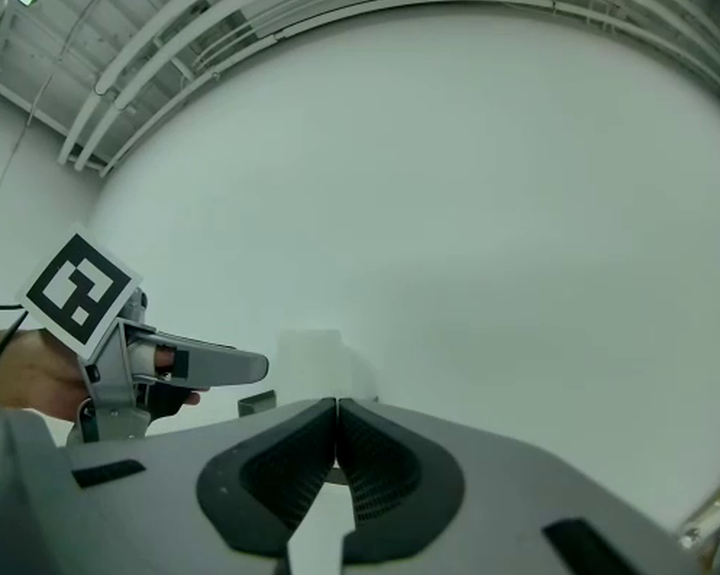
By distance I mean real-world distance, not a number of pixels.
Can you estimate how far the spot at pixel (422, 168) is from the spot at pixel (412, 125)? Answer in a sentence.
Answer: Between the spot at pixel (412, 125) and the spot at pixel (422, 168), the distance is 12.0 centimeters.
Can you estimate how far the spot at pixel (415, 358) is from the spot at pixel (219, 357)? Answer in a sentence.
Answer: Between the spot at pixel (219, 357) and the spot at pixel (415, 358), the distance is 23.6 centimeters.
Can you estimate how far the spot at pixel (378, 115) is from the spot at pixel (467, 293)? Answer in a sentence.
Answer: Between the spot at pixel (467, 293) and the spot at pixel (378, 115), the distance is 40.7 centimeters.
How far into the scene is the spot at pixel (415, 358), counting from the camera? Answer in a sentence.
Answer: In this image, the depth of the spot at pixel (415, 358) is roughly 28.7 centimeters.
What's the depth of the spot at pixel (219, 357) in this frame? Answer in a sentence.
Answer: The spot at pixel (219, 357) appears at a camera distance of 14.3 centimeters.
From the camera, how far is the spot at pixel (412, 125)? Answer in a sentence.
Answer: The distance from the camera to the spot at pixel (412, 125) is 37.8 centimeters.
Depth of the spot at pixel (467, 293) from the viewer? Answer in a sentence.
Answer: From the look of it, the spot at pixel (467, 293) is 29.0 centimeters from the camera.
